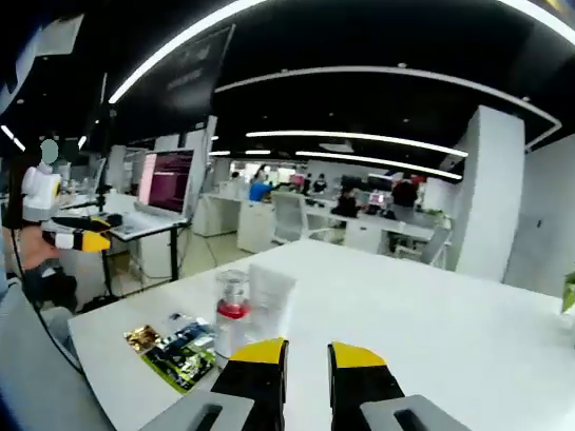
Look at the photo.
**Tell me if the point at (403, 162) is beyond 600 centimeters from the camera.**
No

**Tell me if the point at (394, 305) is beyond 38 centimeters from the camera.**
Yes

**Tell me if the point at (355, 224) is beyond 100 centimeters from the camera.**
Yes

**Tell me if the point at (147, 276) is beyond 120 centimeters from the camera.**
Yes

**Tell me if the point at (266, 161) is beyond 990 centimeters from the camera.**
No

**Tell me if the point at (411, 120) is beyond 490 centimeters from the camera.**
No

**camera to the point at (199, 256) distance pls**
The point at (199, 256) has a depth from the camera of 265 centimeters.

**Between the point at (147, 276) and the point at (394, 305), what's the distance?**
distance from the point at (147, 276) to the point at (394, 305) is roughly 204 centimeters

